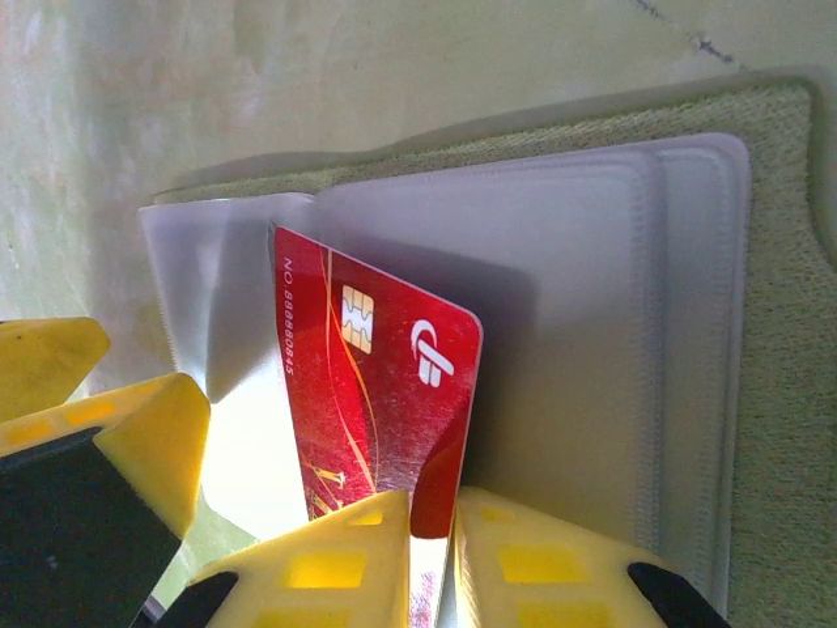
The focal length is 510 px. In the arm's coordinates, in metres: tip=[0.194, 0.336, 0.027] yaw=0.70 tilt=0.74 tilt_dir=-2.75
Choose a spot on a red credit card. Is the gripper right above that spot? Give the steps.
Red credit card: at (379, 353)
Going straight down, the gripper lands at: (439, 508)
Gap right in the picture ≈ -0.016 m
Gap up in the picture ≈ 0.026 m
Picture right, in the arm's axes = (cos(yaw), sin(yaw)) = (cos(0.70), sin(0.70)) = (0.765, 0.644)
Picture up, in the arm's axes = (-sin(yaw), cos(yaw)) = (-0.644, 0.765)
Move = gap right × picture right + gap up × picture up = -0.016 × (0.765, 0.644) + 0.026 × (-0.644, 0.765) = (-0.029, 0.010) m
Goal = tip + move = (0.194, 0.336) + (-0.029, 0.010) = (0.165, 0.346) m
Distance to move = √((-0.029)² + 0.010²) = 0.031 m
Lined up (within 0.02 m)? 0.031 ≥ 0.02, so no
